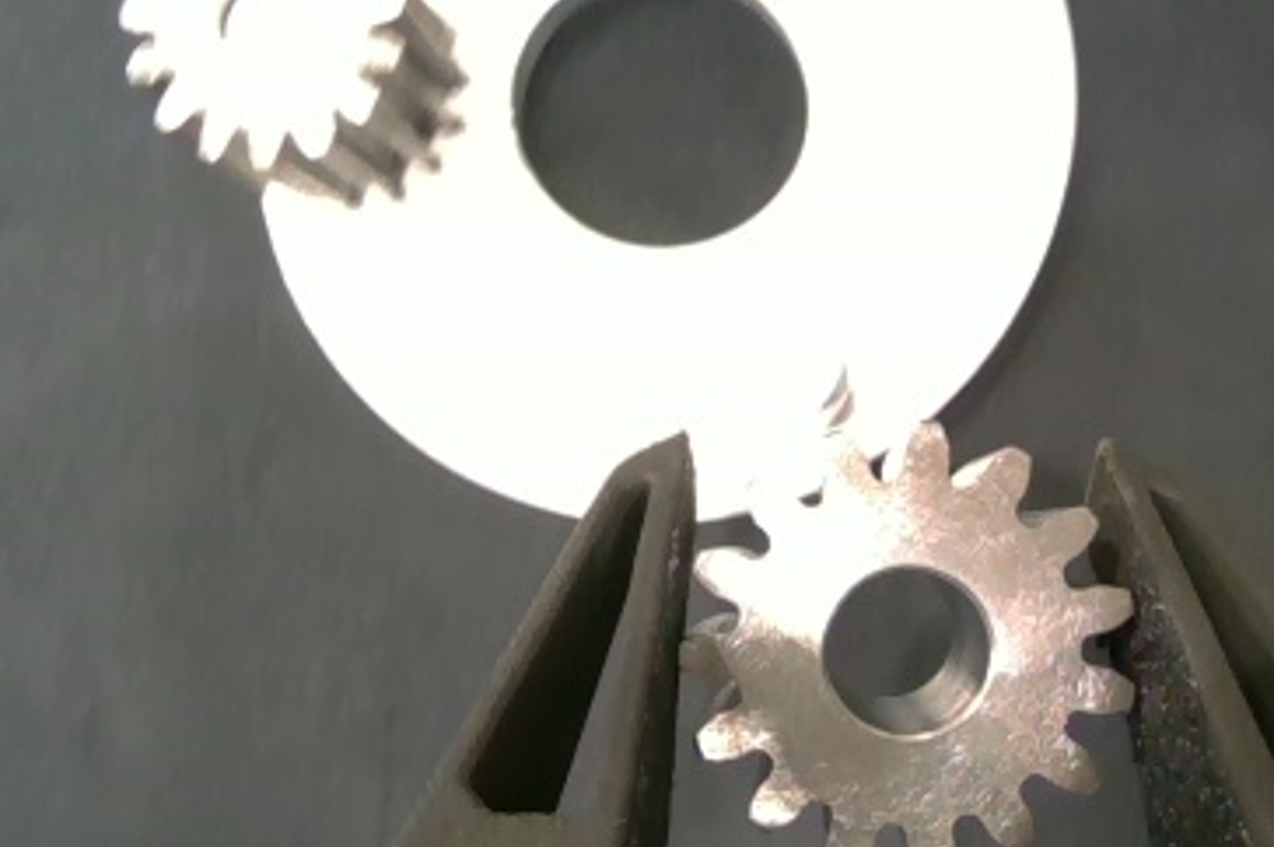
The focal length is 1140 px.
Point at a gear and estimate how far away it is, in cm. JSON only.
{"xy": [929, 519], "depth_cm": 10.3}
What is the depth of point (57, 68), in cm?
20.3
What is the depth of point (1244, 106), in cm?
20.1
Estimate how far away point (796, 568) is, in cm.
10.3
